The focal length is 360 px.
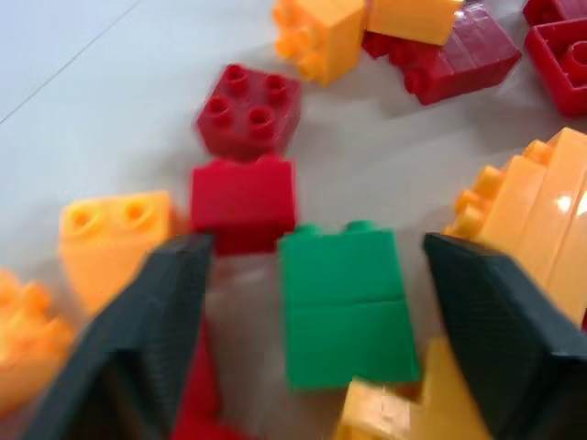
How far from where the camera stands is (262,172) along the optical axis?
0.350 feet

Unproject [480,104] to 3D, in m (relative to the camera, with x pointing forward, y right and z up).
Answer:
(0.138, 0.072, 0.045)

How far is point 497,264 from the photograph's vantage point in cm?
7.1

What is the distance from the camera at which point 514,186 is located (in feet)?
0.309

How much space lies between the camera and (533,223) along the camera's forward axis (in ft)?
0.294

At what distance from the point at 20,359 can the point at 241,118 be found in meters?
0.092

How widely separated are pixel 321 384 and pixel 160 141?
0.336ft

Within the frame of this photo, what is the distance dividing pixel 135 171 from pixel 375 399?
10.8 centimetres

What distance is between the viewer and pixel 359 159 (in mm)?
131

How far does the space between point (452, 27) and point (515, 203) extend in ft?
0.261

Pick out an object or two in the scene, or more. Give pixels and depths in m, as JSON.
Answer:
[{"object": "green block", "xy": [344, 313], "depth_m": 0.090}]

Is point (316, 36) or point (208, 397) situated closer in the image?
point (208, 397)

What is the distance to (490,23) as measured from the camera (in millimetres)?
134

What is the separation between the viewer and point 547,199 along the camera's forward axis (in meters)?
0.092

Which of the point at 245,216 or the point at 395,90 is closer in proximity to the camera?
the point at 245,216

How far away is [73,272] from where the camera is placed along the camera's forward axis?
95 mm

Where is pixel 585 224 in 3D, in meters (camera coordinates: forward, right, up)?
(0.088, 0.072, -0.001)
